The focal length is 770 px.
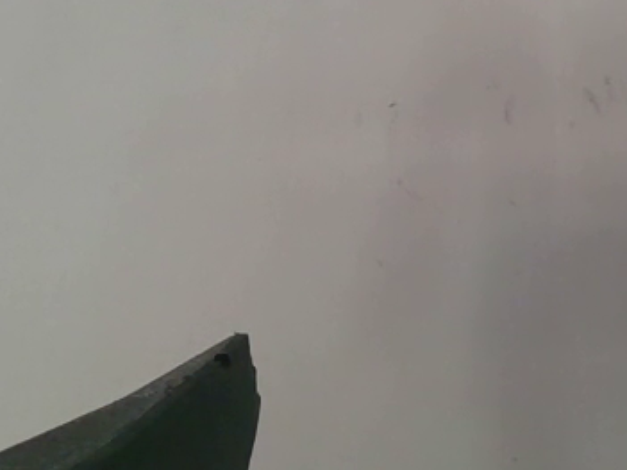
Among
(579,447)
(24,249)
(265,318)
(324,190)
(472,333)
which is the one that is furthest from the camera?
(24,249)

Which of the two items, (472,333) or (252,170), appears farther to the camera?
(252,170)

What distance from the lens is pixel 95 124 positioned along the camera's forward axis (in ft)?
1.093

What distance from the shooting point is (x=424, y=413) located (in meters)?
0.231

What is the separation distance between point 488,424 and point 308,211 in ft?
0.334

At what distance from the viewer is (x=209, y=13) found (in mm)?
351

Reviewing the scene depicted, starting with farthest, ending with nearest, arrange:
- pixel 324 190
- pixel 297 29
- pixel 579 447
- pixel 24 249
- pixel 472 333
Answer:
pixel 297 29
pixel 24 249
pixel 324 190
pixel 472 333
pixel 579 447

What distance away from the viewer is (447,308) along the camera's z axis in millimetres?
246

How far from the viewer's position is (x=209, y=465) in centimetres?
12.7

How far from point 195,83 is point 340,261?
0.358ft

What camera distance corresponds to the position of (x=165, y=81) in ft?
1.102

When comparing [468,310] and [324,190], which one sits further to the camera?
[324,190]

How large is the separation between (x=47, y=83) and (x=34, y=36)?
0.101ft

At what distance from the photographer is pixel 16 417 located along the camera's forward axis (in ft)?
0.895

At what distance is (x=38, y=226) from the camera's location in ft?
1.028

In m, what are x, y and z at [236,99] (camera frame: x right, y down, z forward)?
(-0.028, -0.053, 0.320)

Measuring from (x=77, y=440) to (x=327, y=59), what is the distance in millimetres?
238

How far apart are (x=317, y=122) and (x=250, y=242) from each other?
5.5cm

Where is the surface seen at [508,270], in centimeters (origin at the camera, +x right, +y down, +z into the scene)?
(6.4, 1.2, 24.6)

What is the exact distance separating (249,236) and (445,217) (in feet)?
0.229

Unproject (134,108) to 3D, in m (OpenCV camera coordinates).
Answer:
(-0.068, -0.050, 0.332)

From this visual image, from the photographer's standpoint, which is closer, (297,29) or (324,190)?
(324,190)

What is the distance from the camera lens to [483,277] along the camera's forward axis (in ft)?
0.813
